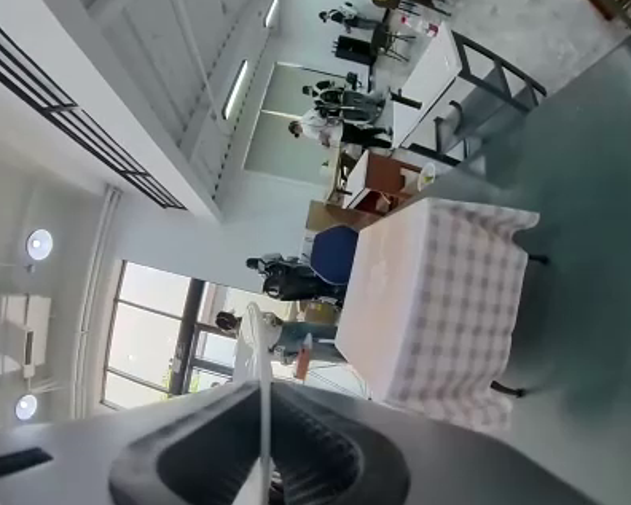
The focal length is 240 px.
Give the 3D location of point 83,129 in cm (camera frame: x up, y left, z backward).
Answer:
(138.1, 239.7, -170.2)

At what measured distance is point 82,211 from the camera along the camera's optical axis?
3.503m

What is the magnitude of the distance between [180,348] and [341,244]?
13.508 ft

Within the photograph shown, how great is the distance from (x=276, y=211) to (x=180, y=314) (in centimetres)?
285.4

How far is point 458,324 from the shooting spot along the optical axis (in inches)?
26.25

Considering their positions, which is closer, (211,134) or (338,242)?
(338,242)

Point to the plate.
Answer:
[265, 381]

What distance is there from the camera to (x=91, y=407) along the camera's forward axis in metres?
3.219

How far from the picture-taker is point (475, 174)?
140.4 centimetres

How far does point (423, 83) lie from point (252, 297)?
4320mm

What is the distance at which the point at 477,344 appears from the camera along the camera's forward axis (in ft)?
2.204

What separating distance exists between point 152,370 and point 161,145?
14.861 ft

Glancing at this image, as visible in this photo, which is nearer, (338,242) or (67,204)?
(338,242)

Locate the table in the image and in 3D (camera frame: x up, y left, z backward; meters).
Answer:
(438, 309), at (-0.159, -0.356, -0.662)

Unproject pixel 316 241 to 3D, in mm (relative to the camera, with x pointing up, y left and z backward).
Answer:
(85, -8, -1867)

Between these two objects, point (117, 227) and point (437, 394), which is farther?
point (117, 227)

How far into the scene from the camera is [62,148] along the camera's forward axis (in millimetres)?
2214

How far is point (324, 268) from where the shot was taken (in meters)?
1.813

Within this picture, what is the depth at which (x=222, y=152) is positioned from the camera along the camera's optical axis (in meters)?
4.178
